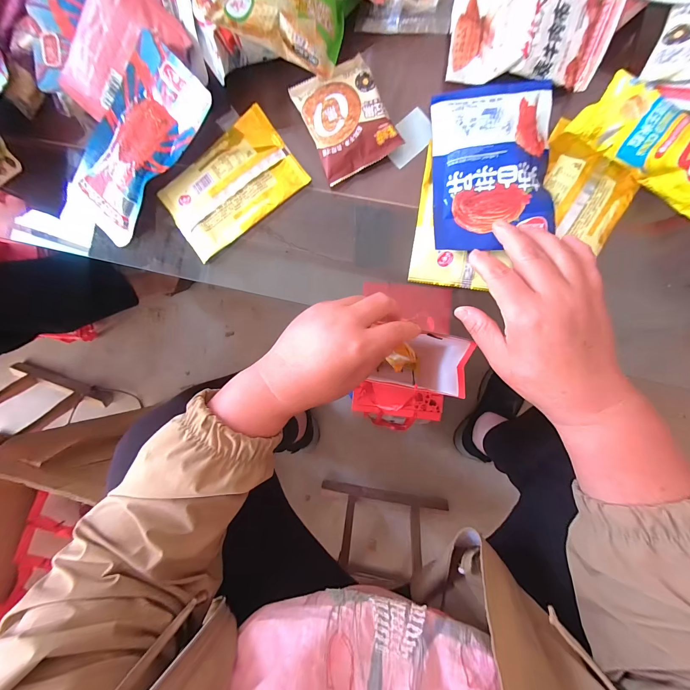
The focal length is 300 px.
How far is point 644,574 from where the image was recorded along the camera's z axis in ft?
0.686

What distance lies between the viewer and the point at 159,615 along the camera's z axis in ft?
0.753

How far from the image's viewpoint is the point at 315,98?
1.046ft

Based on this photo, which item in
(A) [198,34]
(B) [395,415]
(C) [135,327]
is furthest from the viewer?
(C) [135,327]

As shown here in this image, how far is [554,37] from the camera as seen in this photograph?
0.287 metres

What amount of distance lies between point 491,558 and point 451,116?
442 millimetres

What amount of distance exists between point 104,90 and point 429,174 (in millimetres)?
362

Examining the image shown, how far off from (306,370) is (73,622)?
0.747 ft

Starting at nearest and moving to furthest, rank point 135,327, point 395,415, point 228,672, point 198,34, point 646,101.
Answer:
point 228,672 < point 646,101 < point 198,34 < point 395,415 < point 135,327

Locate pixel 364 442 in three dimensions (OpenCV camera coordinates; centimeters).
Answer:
(5.4, 26.6, 81.5)

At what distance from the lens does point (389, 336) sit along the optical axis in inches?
10.42

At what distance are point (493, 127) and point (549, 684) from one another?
0.466 metres

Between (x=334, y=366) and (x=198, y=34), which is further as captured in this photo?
(x=198, y=34)

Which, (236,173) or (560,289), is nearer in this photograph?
(560,289)

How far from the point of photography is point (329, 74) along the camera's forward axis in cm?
30.1

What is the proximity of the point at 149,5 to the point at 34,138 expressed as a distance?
25.2 cm

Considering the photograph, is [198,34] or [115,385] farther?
[115,385]

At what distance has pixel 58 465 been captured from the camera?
0.483m

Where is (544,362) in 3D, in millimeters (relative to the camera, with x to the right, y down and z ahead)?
(151, 13, 226)

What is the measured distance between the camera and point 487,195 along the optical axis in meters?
0.298

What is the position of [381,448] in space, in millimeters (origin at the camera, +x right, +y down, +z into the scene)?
(100, 281, 815)

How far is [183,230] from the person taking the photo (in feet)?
1.125

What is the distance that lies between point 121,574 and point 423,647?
239 millimetres
